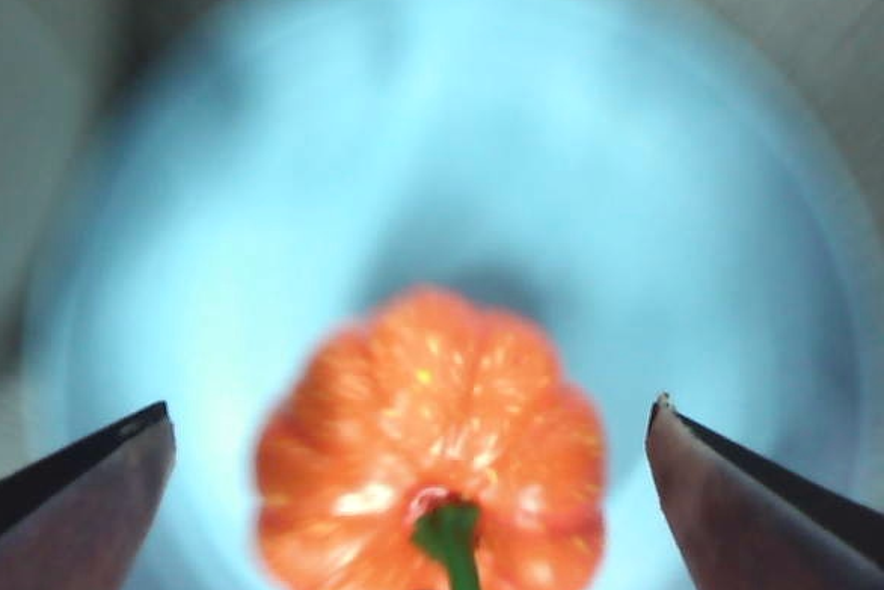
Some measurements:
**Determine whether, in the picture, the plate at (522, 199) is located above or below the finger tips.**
above

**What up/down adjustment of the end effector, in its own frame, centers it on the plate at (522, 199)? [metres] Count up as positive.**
0.03

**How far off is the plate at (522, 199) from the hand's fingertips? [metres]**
0.08

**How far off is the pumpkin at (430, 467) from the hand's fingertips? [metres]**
0.01

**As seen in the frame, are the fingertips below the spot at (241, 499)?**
no

